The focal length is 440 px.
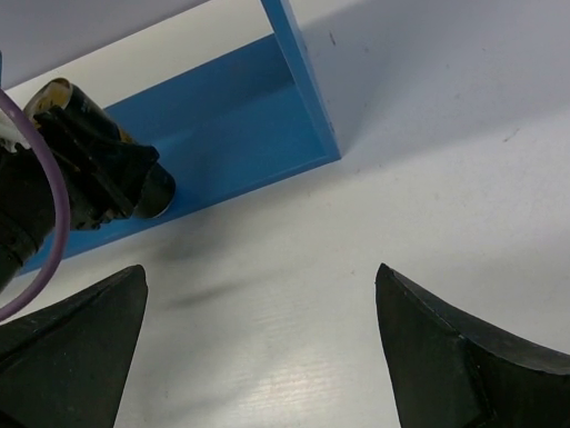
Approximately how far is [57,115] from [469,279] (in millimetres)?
327

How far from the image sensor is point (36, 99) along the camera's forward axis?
0.341 meters

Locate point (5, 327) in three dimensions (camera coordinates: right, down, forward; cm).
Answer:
(-5.9, 2.4, 8.9)

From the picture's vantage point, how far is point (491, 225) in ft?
1.142

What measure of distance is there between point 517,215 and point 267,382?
0.239 meters

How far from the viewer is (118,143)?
0.352 m

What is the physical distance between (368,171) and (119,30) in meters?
0.447

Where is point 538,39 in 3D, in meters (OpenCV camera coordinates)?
(0.235, -0.162, 0.411)

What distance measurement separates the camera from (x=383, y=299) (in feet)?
0.449

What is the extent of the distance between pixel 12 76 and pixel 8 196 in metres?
0.499

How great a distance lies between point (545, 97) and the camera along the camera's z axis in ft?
1.255

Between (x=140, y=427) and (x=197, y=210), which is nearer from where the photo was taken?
(x=140, y=427)

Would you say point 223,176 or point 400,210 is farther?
point 223,176

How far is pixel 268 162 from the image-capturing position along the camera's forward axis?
43.5 cm

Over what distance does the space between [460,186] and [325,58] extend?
214mm

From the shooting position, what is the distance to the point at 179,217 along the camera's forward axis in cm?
45.0

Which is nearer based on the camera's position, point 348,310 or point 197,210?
point 348,310

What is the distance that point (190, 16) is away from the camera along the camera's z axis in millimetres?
601

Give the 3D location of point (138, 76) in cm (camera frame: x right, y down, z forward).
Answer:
(-19.6, -18.4, 58.0)

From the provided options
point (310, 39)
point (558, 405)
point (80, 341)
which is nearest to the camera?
point (558, 405)

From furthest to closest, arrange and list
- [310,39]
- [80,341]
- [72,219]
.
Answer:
[310,39] > [72,219] > [80,341]

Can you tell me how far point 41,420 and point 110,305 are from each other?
0.122 feet

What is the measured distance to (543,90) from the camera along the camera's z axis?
38.6 centimetres
